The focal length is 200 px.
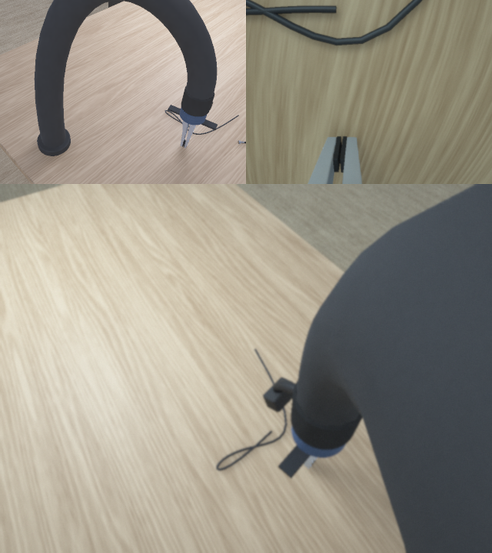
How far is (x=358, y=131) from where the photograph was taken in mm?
115

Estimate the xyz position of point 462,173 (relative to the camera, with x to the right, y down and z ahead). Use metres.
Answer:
(0.077, 0.066, 0.138)

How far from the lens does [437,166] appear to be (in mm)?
132

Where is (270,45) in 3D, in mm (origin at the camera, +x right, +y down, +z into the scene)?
(-52, -25, 93)

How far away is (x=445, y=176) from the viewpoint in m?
0.137

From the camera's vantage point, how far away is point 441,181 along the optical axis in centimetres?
13.9

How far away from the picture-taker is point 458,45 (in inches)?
3.93

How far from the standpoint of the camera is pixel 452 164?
13.3 centimetres

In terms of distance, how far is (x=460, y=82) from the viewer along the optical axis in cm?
10.8

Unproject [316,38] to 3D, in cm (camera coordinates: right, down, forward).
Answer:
(-2.5, -2.6, 9.0)

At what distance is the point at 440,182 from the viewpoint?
139 mm

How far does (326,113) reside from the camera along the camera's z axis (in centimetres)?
10.9
